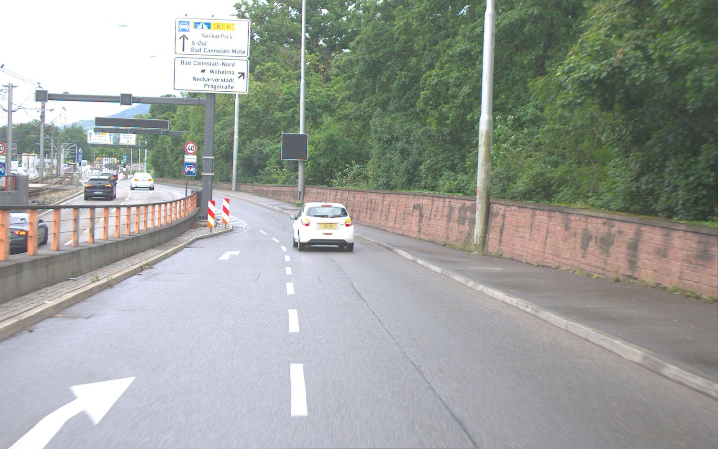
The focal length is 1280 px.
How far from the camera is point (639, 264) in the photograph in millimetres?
22810

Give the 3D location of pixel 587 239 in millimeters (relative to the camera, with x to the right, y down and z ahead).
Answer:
(4760, 397, 26394)

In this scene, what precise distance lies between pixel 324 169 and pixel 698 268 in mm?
59545

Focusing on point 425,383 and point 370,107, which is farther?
point 370,107

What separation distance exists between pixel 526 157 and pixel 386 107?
34.6 meters

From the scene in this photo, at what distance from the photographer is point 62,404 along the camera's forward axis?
9.55m

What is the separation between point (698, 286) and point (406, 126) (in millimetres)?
38947

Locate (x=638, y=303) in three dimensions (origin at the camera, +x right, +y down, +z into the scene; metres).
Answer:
(4.07, 1.19, 18.51)

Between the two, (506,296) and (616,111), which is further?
(616,111)

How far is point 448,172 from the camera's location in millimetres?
49834

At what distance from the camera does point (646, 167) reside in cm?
2464

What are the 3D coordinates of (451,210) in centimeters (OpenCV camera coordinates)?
(314, -29, 4245)

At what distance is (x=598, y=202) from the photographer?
2980 centimetres

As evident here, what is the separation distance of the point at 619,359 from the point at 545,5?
100 feet

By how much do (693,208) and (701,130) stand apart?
158cm

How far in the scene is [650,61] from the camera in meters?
22.3

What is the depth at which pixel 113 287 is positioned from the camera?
21.3m

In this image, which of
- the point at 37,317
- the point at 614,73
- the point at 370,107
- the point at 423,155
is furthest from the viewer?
the point at 370,107

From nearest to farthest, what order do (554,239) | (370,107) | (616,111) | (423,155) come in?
(616,111)
(554,239)
(423,155)
(370,107)

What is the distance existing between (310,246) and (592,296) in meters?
19.5

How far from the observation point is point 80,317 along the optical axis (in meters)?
16.5

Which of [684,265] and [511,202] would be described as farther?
[511,202]

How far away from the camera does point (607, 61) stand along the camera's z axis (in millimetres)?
22682
